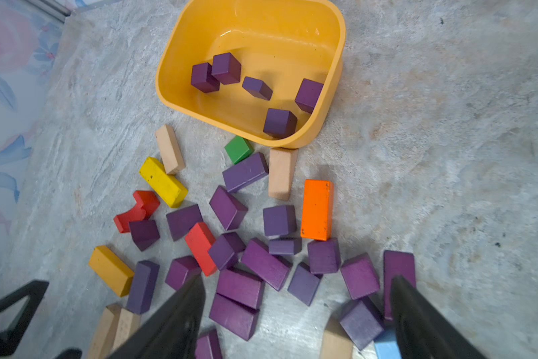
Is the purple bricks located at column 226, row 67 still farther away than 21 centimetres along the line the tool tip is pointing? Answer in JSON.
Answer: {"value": true}
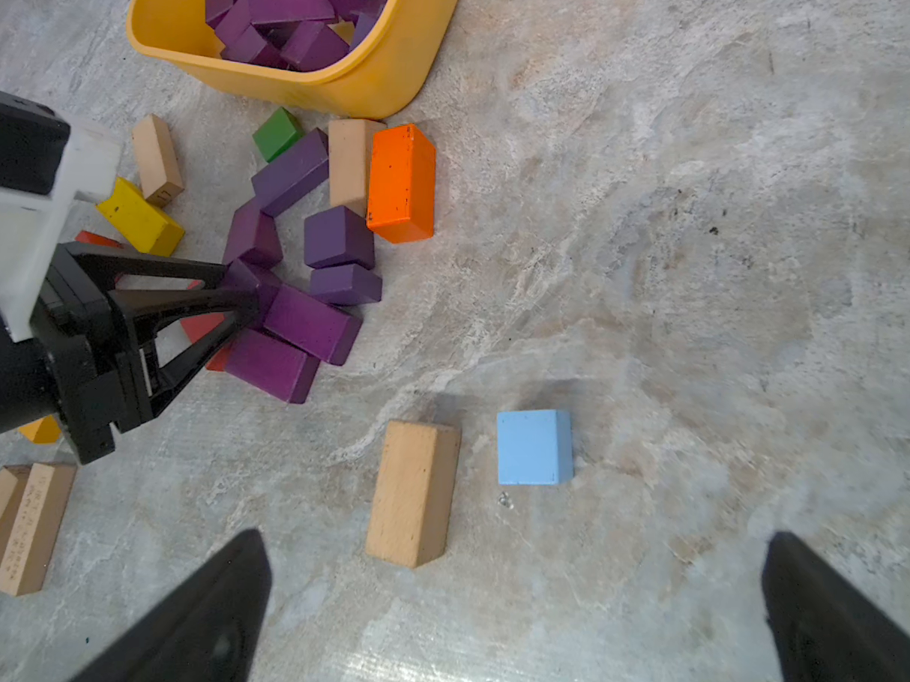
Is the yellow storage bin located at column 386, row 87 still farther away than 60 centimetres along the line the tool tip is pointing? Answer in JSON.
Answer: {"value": false}
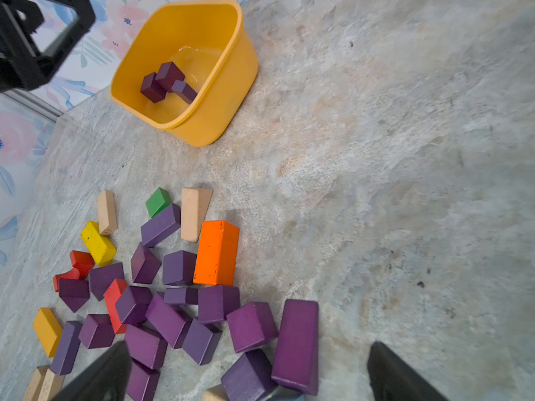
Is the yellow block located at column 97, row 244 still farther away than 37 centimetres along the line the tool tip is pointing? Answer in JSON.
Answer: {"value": false}
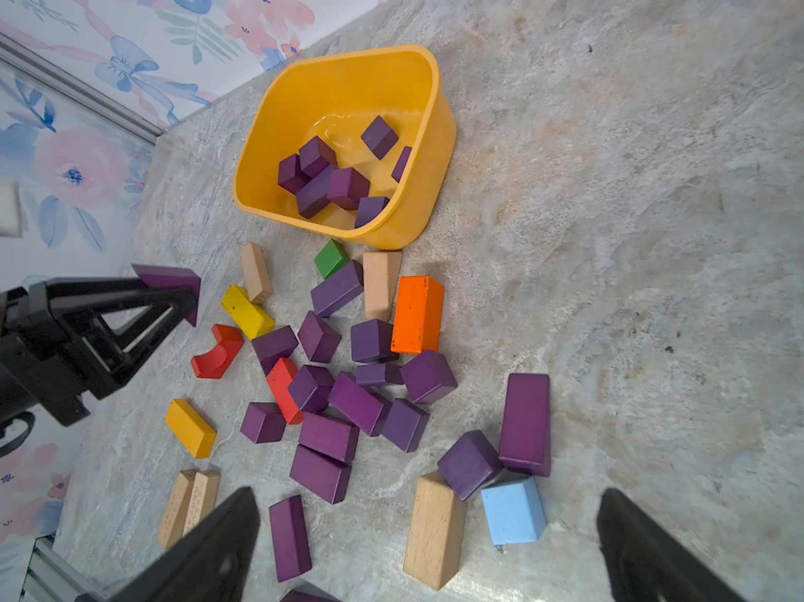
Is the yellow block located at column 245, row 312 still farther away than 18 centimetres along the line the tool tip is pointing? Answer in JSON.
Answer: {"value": true}
